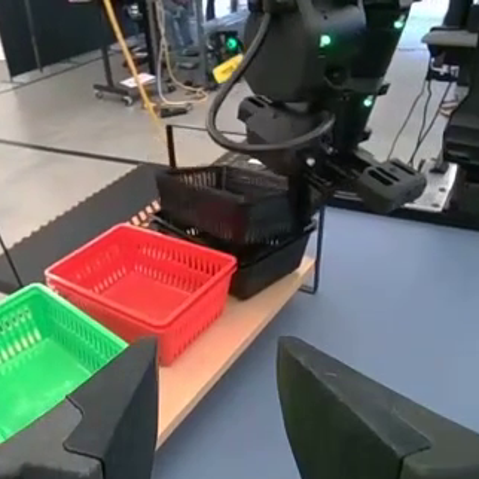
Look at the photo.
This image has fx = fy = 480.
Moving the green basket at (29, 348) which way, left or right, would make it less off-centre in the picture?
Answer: right
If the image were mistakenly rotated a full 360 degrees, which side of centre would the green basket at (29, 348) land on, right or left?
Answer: left
